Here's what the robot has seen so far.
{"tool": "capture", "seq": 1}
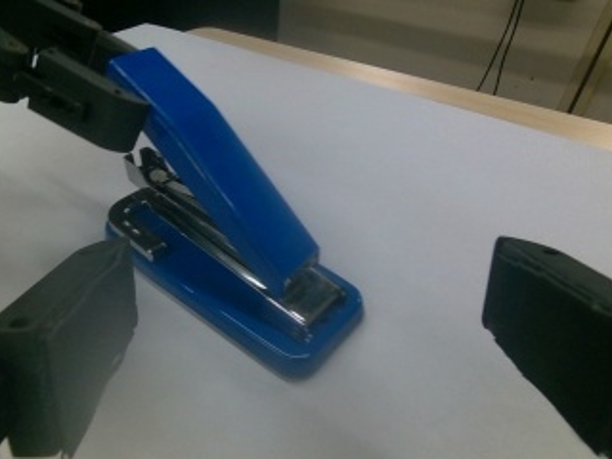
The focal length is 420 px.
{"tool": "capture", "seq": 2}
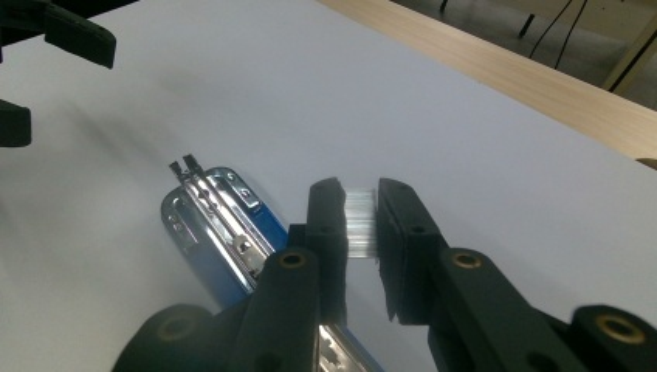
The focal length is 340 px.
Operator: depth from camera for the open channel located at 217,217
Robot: 196 millimeters
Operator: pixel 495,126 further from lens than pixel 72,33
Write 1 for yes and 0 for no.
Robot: 1
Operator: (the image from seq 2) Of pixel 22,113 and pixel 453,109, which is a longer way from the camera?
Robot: pixel 453,109
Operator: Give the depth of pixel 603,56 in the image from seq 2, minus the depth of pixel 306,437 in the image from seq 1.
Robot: 1304 millimeters
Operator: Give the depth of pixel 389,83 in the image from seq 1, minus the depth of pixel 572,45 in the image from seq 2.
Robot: -1059 millimeters
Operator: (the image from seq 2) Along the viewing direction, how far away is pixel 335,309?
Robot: 77 millimeters
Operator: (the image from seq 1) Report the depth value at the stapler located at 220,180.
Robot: 154 millimeters
